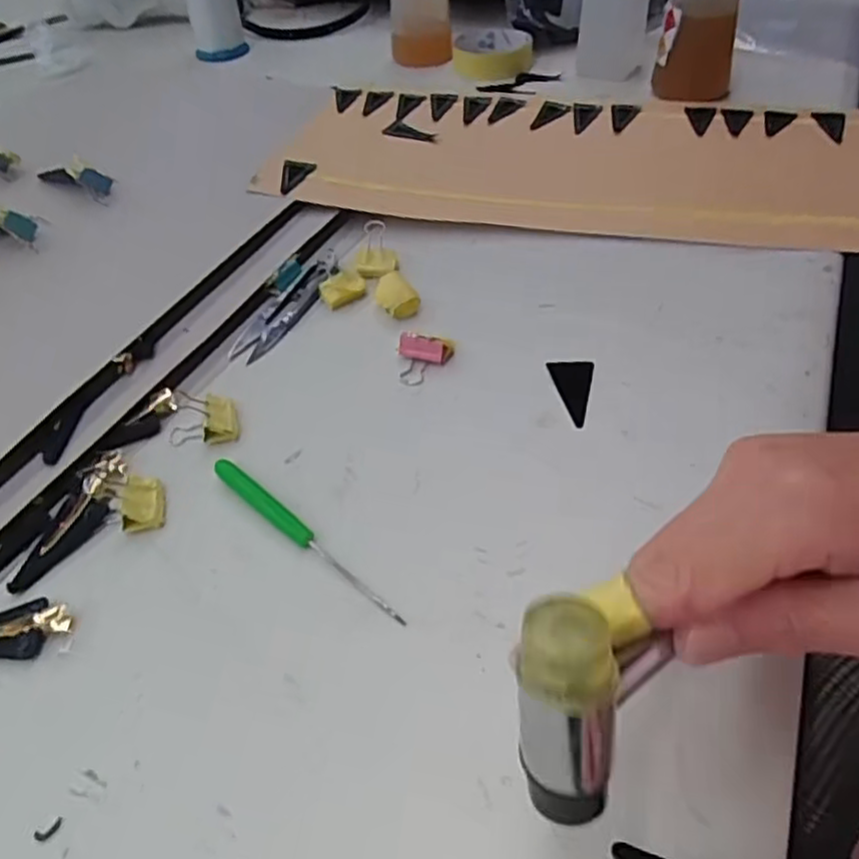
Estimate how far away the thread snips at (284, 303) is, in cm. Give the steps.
Opposite edges: (229, 361), (335, 255)
Physical size ≈ 9.3 cm
Size in pixels = sqrt((335 - 229)^2 + (361 - 255)^2) = 150 px
Focal length ≈ 710 px
Depth = focal length * physical size / size in pixels = 710 * 9.3 / 150 = 44.0 cm
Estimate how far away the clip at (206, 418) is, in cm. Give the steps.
Opposite edges: (172, 427), (241, 427)
Physical size ≈ 3.6 cm
Size in pixels = 241 - 172 = 69 px
Depth = focal length * physical size / size in pixels = 710 * 3.6 / 69 = 37.0 cm
